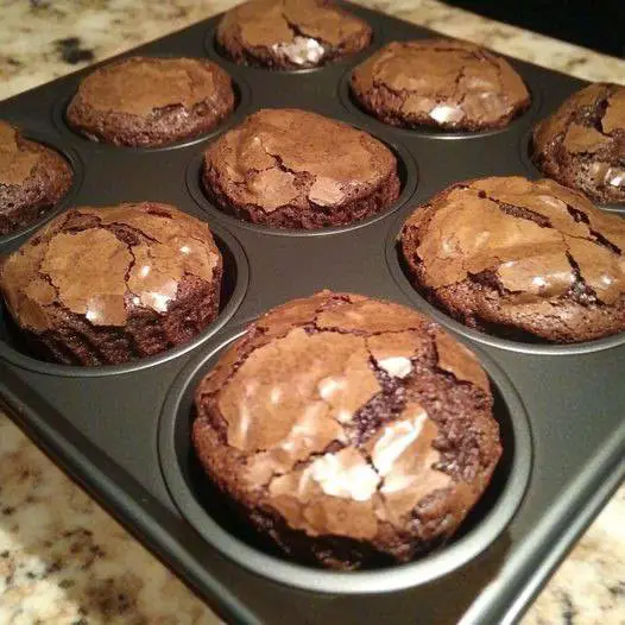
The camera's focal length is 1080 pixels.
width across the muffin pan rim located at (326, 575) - 6.8 cm
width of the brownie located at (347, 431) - 6.1 cm
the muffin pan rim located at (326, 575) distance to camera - 20.5 cm
